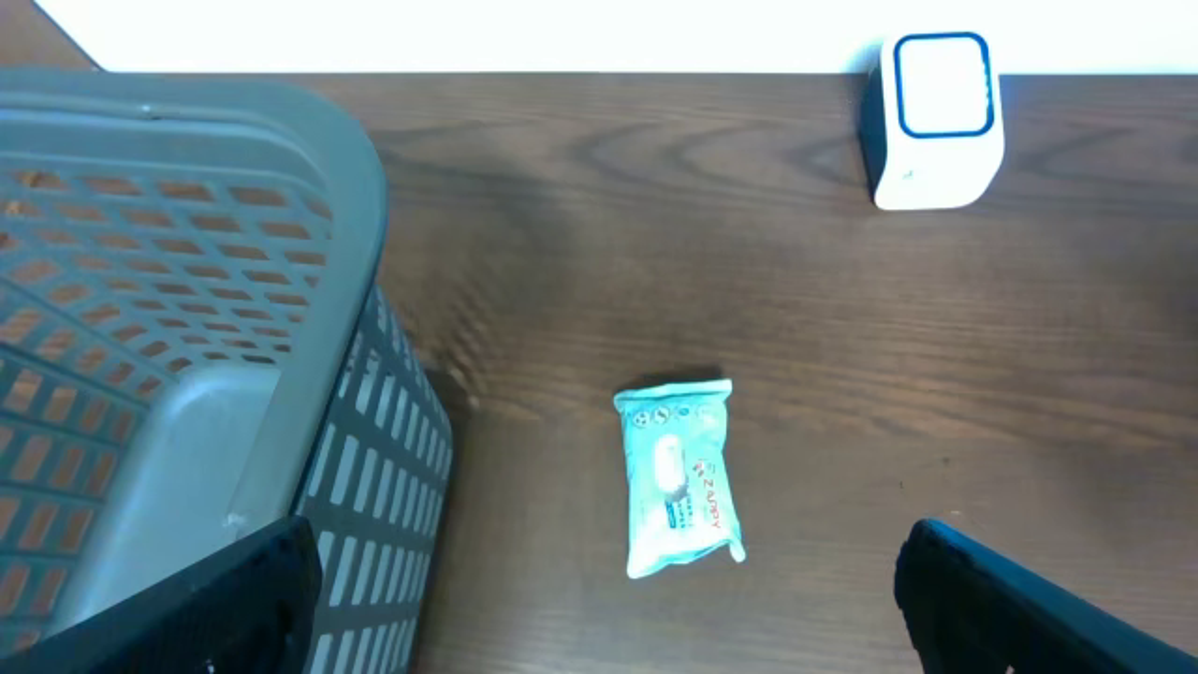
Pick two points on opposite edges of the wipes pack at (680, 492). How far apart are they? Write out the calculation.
Real size ≈ 12.1 cm
Endpoints: (672, 384), (686, 563)
Size in pixels = √((686 − 672)² + (563 − 384)²) = 180 px
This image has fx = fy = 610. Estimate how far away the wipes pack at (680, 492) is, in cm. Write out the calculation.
Depth = focal length × real size ÷ size in pixels = 610 × 12.1 ÷ 180 = 41.0 cm
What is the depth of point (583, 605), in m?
0.41
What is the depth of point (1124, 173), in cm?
51.7
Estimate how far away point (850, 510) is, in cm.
42.1
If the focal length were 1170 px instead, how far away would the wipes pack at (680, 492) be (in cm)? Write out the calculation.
Depth = focal length × real size ÷ size in pixels = 1170 × 12.1 ÷ 180 = 78.7 cm
